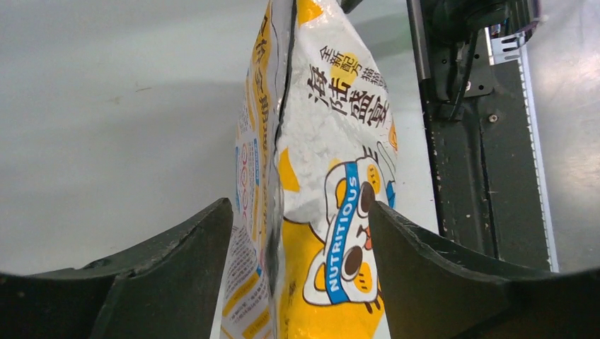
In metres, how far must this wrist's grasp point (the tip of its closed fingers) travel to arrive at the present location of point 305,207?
0.023

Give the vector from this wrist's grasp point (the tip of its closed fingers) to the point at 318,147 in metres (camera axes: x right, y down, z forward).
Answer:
(0.012, -0.031, 0.032)

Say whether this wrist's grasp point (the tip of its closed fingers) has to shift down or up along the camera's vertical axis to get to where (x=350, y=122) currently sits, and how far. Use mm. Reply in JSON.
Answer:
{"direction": "up", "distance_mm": 53}

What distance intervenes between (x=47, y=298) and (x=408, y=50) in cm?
44.0

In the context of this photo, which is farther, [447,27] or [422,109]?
[422,109]

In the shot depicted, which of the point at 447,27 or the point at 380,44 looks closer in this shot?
the point at 447,27

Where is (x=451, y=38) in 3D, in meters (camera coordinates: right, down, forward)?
(0.184, -0.163, 0.373)

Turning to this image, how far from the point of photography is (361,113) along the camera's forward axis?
0.778 ft

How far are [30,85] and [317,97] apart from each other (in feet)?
1.742

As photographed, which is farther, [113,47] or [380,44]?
[113,47]

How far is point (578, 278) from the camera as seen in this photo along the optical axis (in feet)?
0.130

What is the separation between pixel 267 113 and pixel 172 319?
0.403 feet

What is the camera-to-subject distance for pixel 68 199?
462 millimetres

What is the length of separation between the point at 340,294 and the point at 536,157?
33.5 centimetres

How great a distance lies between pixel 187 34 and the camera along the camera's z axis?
442 mm

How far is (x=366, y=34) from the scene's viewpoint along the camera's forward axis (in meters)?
0.411

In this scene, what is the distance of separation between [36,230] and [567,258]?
748mm

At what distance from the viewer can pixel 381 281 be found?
0.122 metres

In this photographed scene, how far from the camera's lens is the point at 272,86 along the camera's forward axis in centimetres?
16.7

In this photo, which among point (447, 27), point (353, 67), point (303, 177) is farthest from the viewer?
point (447, 27)

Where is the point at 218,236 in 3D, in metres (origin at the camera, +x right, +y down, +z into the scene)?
(-0.034, 0.027, 0.124)

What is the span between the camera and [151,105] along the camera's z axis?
44.7 centimetres

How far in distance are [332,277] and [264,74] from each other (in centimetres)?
13.9

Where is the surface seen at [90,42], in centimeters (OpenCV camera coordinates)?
(-32.5, -19.6, 46.2)

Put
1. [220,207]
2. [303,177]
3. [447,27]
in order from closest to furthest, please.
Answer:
1. [220,207]
2. [303,177]
3. [447,27]

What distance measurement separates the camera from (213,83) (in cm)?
43.5

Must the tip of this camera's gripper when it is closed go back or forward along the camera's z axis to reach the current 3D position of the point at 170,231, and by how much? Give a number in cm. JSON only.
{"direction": "back", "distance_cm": 4.6}
